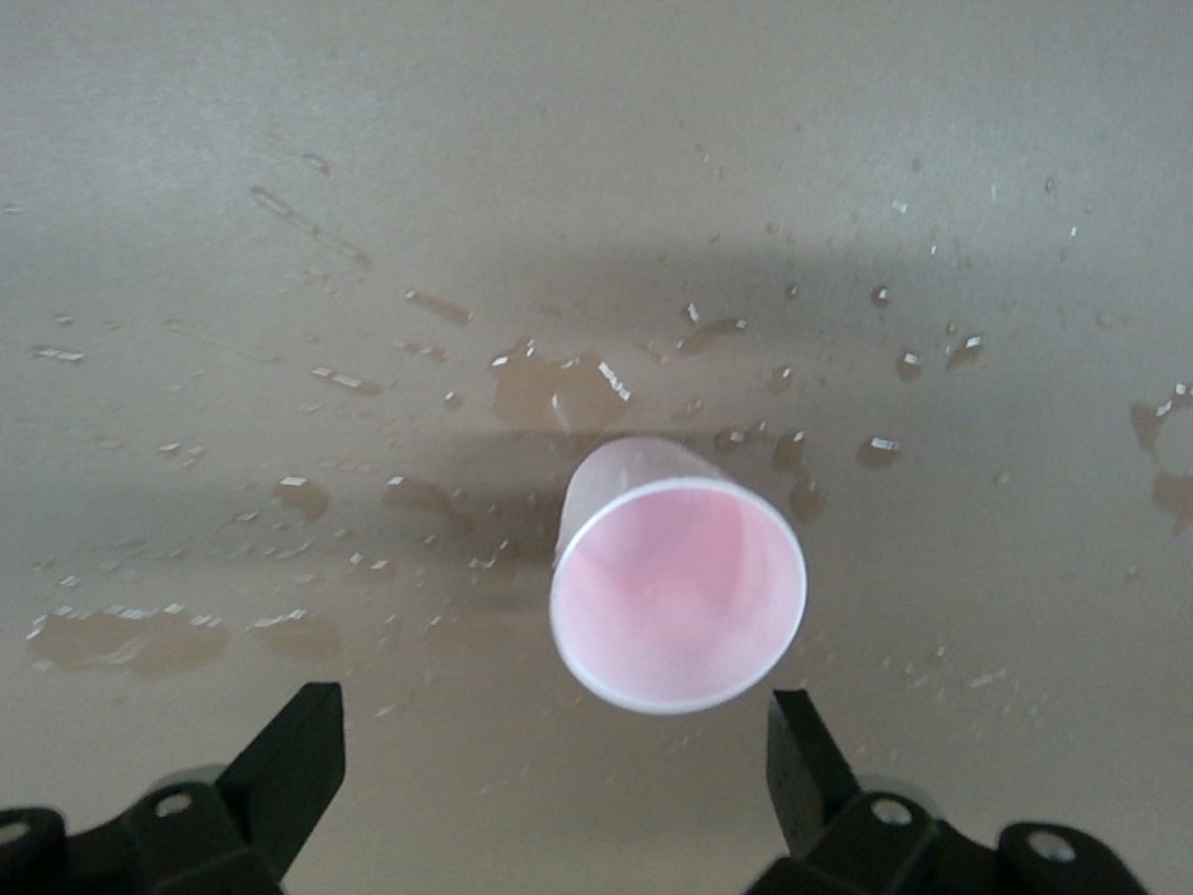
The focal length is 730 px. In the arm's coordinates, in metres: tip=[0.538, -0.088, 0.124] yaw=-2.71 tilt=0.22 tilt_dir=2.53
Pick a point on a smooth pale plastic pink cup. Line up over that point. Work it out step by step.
Smooth pale plastic pink cup: at (640, 530)
Where the gripper would land: (546, 608)
Gap right in the picture ≈ 0.041 m
Gap up in the picture ≈ -0.005 m (measured in the arm's xy plane; from this camera angle, the point appears above the landing spot)
Picture right, in the arm's axes = (cos(yaw), sin(yaw)) = (cos(-2.71), sin(-2.71)) = (-0.908, -0.418)
Picture up, in the arm's axes = (-sin(yaw), cos(yaw)) = (0.418, -0.908)
Move = gap right × picture right + gap up × picture up = 0.041 × (-0.908, -0.418) + (-0.005) × (0.418, -0.908) = (-0.039, -0.013) m
New position = tip + move = (0.538, -0.088) + (-0.039, -0.013) = (0.499, -0.101) m
Length of the move = √((-0.039)² + (-0.013)²) = 0.041 m
Lined up already (within 0.02 m)? 0.041 ≥ 0.02, so no
